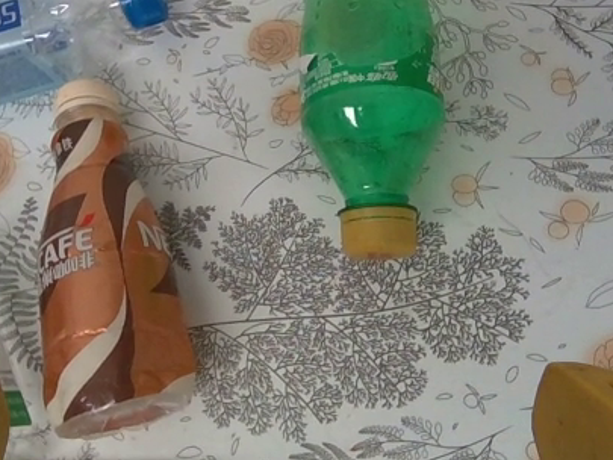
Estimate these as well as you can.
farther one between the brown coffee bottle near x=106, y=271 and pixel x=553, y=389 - the brown coffee bottle near x=106, y=271
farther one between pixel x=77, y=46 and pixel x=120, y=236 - pixel x=77, y=46
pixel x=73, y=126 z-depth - 27 centimeters
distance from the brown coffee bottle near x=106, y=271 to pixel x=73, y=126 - 8 centimeters
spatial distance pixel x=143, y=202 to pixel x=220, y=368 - 8 centimeters
